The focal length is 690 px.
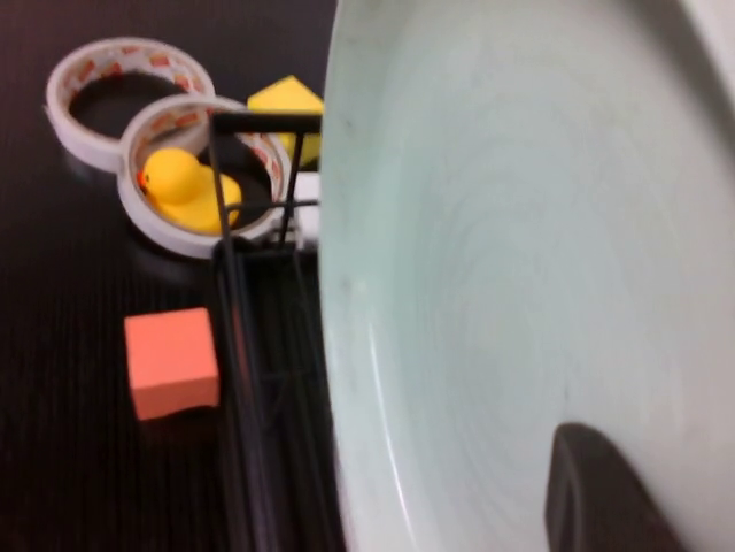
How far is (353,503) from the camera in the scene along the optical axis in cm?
21.2

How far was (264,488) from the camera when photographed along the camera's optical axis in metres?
0.298

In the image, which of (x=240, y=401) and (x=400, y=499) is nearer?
(x=400, y=499)

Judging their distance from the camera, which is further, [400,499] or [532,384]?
[400,499]

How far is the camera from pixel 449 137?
16.3 centimetres

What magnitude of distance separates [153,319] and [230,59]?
213 millimetres

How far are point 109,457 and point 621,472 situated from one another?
0.260 metres

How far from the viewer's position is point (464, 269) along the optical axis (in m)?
0.173

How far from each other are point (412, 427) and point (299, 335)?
0.143m

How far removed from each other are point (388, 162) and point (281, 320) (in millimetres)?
167

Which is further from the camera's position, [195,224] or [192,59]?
[192,59]

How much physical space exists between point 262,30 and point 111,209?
0.173 m

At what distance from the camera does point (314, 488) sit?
11.78 inches

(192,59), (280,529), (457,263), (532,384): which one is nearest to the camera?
(532,384)

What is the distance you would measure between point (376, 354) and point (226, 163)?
21.9 centimetres

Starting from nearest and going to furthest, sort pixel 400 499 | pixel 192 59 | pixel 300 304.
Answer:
pixel 400 499, pixel 300 304, pixel 192 59

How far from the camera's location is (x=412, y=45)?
165 mm

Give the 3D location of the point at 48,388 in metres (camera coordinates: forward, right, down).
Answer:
(0.317, -0.143, 0.043)

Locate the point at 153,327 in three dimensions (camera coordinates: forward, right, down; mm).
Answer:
(304, -92, 15)

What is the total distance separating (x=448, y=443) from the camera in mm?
191

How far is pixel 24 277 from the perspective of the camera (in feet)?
1.129

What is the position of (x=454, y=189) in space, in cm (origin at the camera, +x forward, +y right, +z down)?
(16.8, 2.2, -2.5)

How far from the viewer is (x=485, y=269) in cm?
16.2
